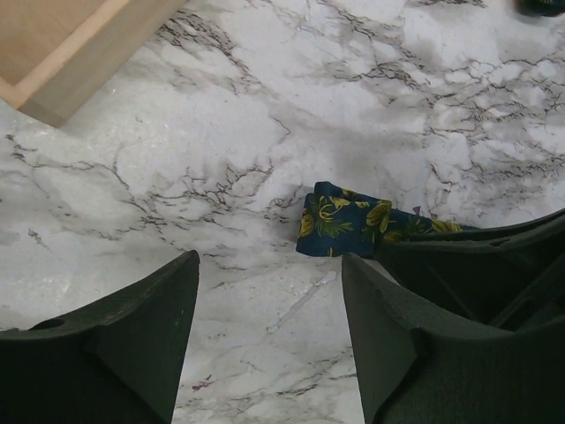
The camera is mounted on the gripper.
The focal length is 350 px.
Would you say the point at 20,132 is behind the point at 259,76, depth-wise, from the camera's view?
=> No.
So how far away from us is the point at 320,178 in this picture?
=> Looks like 241 millimetres.
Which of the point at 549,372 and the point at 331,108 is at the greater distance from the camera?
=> The point at 331,108 lies farther out.
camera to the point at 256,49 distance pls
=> I'd estimate 220 millimetres.
